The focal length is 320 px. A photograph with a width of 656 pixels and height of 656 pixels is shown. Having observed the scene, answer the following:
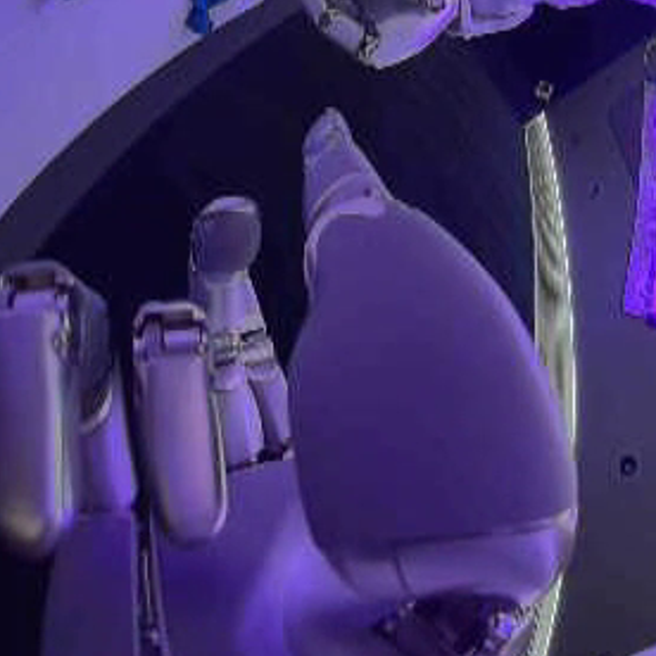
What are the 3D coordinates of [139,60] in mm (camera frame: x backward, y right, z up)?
(-192, -155, 170)

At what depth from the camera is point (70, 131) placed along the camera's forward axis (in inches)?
6.62

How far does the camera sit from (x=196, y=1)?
187 mm

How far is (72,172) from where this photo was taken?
0.746 feet

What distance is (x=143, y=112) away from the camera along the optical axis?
28.2 cm

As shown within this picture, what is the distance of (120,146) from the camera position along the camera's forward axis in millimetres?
271

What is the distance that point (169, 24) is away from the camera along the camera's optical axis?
0.639 feet

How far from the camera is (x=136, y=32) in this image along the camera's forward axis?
0.164 meters

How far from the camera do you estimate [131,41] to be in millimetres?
168

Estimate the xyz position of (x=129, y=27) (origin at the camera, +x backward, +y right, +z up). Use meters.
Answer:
(-0.154, -0.140, 0.164)

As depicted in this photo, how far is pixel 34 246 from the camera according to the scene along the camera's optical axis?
0.210 meters

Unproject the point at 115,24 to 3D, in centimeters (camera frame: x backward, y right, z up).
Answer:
(-14.0, -14.1, 15.5)
